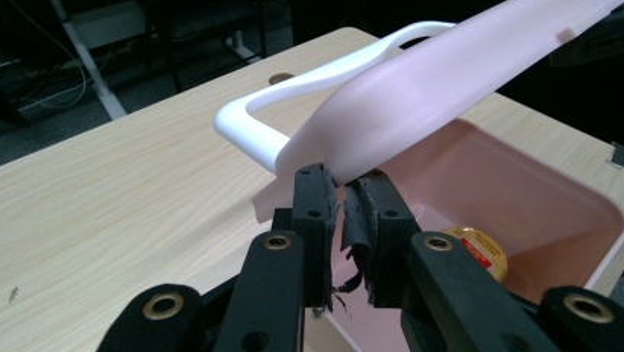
- Which one is deeper in the image, the spot at pixel (x=611, y=161) or the spot at pixel (x=348, y=99)?
[A] the spot at pixel (x=611, y=161) [B] the spot at pixel (x=348, y=99)
- A
- Which one is deeper in the image, the spot at pixel (x=442, y=55) or the spot at pixel (x=536, y=214)?
[A] the spot at pixel (x=442, y=55) [B] the spot at pixel (x=536, y=214)
- B
- Which one is deeper in the image, the spot at pixel (x=284, y=223) or the spot at pixel (x=82, y=41)?
[A] the spot at pixel (x=284, y=223) [B] the spot at pixel (x=82, y=41)
- B
- For this image, determine the depth of the spot at pixel (x=63, y=219).
[A] 76.7 centimeters [B] 153.3 centimeters [C] 19.2 centimeters [D] 38.4 centimeters
- D
- What is the distance between the spot at pixel (x=536, y=214) and the spot at pixel (x=284, y=223), measured point to point?
[A] 28.5 centimeters [B] 58.8 centimeters
- A
